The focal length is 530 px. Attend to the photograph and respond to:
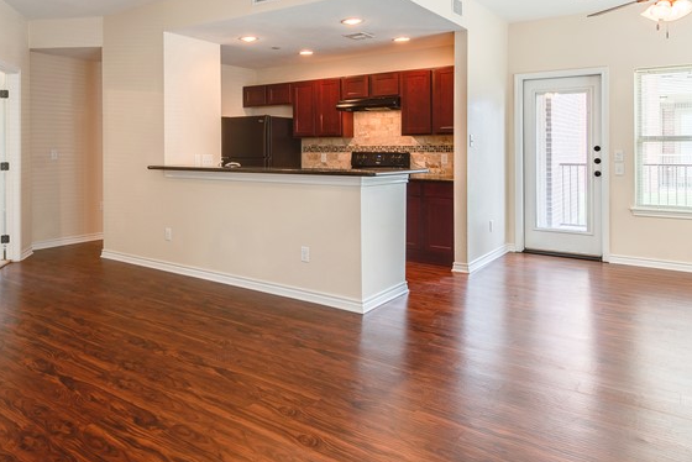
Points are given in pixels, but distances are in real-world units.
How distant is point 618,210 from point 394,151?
7.94ft

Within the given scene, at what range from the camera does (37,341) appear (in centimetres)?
323

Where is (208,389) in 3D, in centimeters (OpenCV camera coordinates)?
(-73, 80, 280)

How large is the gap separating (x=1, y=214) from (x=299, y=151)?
3938 mm

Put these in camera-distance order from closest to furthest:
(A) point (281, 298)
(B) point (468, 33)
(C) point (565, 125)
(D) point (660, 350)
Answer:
1. (D) point (660, 350)
2. (A) point (281, 298)
3. (B) point (468, 33)
4. (C) point (565, 125)

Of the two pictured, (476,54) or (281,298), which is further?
(476,54)

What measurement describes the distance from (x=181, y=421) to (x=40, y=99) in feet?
16.0

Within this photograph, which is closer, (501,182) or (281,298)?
(281,298)

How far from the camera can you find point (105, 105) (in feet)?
17.3

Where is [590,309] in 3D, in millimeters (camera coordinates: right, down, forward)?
(1771, 532, 4649)

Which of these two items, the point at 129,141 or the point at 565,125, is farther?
the point at 565,125

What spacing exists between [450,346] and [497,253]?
3062mm

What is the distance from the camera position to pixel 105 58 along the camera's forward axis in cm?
520

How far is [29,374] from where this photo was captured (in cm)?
277

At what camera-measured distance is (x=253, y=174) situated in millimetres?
4571

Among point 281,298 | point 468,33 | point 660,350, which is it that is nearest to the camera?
point 660,350

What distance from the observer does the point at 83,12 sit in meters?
4.96

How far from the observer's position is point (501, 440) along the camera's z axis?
2.59 meters

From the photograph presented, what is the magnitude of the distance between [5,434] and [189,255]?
2897 millimetres

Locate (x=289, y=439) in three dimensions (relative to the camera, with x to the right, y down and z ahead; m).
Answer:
(-0.27, 0.86, 2.43)

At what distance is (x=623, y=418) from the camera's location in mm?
2907

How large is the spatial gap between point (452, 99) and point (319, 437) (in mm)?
4496

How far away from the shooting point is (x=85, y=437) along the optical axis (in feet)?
7.42
